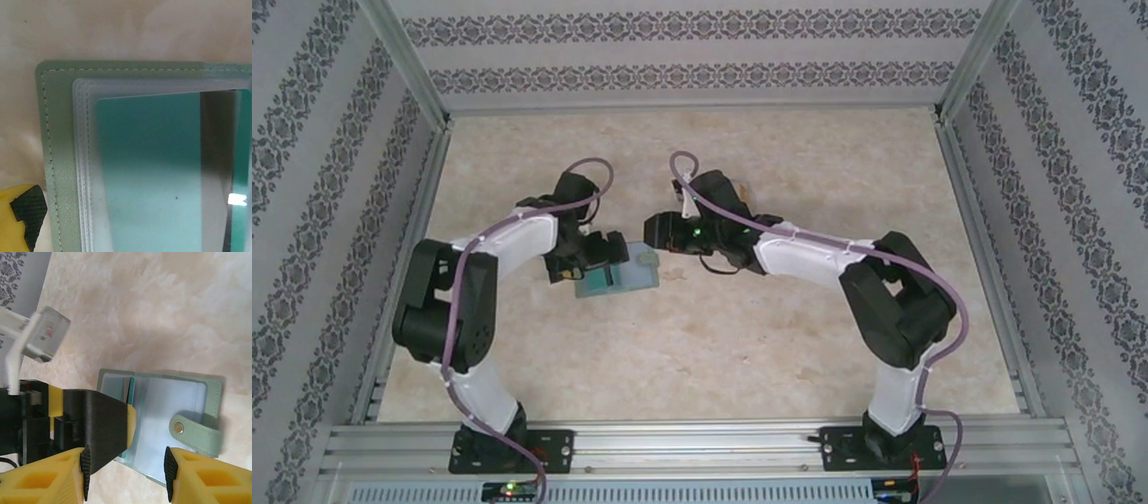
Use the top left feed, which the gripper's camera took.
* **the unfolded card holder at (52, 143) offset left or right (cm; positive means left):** +4
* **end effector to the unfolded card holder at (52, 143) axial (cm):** 1
